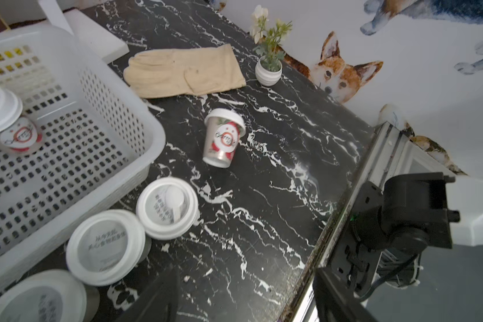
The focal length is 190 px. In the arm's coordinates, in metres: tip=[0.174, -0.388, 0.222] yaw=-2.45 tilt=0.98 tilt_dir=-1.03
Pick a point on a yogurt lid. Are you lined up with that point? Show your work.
Yogurt lid: pixel (105, 247)
Spot straight below the gripper: (215, 278)
Gap right in the picture ≈ -0.125 m
Gap up in the picture ≈ 0.027 m
Picture right, in the arm's axes = (cos(yaw), sin(yaw)) = (cos(-2.45), sin(-2.45)) = (-0.770, -0.638)
Picture up, in the arm's axes = (-sin(yaw), cos(yaw)) = (0.638, -0.770)
Move = gap right * picture right + gap up * picture up = -0.125 * (-0.770, -0.638) + 0.027 * (0.638, -0.770) = (0.113, 0.059) m
New position = tip + move = (0.174, -0.388) + (0.113, 0.059) = (0.287, -0.329) m
Length of the move = sqrt(0.113^2 + 0.059^2) = 0.127 m
Lined up (within 0.02 m)? 0.127 >= 0.02, so no
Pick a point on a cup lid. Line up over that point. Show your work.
Cup lid: pixel (166, 210)
Spot straight below the gripper: (215, 278)
Gap right in the picture ≈ -0.070 m
Gap up in the picture ≈ 0.068 m
Picture right, in the arm's axes = (cos(yaw), sin(yaw)) = (cos(-2.45), sin(-2.45)) = (-0.770, -0.638)
Picture up, in the arm's axes = (-sin(yaw), cos(yaw)) = (0.638, -0.770)
Move = gap right * picture right + gap up * picture up = -0.070 * (-0.770, -0.638) + 0.068 * (0.638, -0.770) = (0.097, -0.008) m
New position = tip + move = (0.174, -0.388) + (0.097, -0.008) = (0.271, -0.396) m
Length of the move = sqrt(0.097^2 + (-0.008)^2) = 0.097 m
Lined up before the move (within 0.02 m)? 0.097 >= 0.02, so no
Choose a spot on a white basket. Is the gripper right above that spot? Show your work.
White basket: pixel (40, 192)
Spot straight below the gripper: (215, 278)
Gap right in the picture ≈ -0.253 m
Gap up in the picture ≈ 0.100 m
Picture right, in the arm's axes = (cos(yaw), sin(yaw)) = (cos(-2.45), sin(-2.45)) = (-0.770, -0.638)
Picture up, in the arm's axes = (-sin(yaw), cos(yaw)) = (0.638, -0.770)
Move = gap right * picture right + gap up * picture up = -0.253 * (-0.770, -0.638) + 0.100 * (0.638, -0.770) = (0.259, 0.084) m
New position = tip + move = (0.174, -0.388) + (0.259, 0.084) = (0.433, -0.304) m
Length of the move = sqrt(0.259^2 + 0.084^2) = 0.272 m
Lined up (within 0.02 m)? 0.272 >= 0.02, so no
